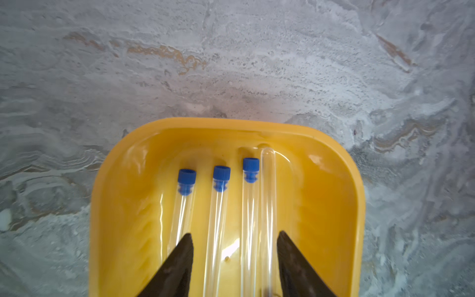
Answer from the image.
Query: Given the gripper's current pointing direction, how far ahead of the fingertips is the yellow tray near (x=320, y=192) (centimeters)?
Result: 4.3 centimetres
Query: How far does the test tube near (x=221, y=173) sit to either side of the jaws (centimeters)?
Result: 1.2 centimetres to the left
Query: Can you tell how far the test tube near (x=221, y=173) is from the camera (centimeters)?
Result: 14.6 centimetres
